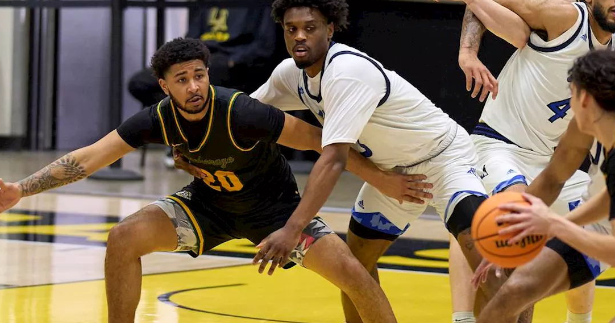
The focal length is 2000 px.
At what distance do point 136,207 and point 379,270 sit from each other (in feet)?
14.8

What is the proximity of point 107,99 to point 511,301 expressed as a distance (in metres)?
18.8

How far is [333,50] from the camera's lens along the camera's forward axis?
8.59 m

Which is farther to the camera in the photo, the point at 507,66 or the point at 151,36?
the point at 151,36

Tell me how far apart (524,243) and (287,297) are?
4.79m

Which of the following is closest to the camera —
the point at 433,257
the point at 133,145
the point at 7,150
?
the point at 133,145

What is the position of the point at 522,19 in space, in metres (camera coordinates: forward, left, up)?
(9.00, -0.96, 0.64)

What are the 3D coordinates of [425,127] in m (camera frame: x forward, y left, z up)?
(8.76, -0.52, 0.15)

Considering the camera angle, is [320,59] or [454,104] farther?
[454,104]

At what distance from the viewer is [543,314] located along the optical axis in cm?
1075

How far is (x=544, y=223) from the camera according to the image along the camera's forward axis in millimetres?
6117

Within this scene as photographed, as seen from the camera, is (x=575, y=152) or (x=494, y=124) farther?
(x=494, y=124)

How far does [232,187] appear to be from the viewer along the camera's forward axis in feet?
29.1

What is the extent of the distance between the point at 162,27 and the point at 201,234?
17.5 metres

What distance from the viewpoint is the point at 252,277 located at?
39.7ft

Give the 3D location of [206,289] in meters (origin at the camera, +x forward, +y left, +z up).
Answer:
(11.27, 0.57, -0.72)

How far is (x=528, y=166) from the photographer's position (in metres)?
9.06

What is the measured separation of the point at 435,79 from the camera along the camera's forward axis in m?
20.2

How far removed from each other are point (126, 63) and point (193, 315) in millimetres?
17080

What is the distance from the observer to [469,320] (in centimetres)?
866

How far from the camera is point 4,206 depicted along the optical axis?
28.3 feet

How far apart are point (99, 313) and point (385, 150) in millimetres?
2027

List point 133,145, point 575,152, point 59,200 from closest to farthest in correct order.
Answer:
1. point 575,152
2. point 133,145
3. point 59,200
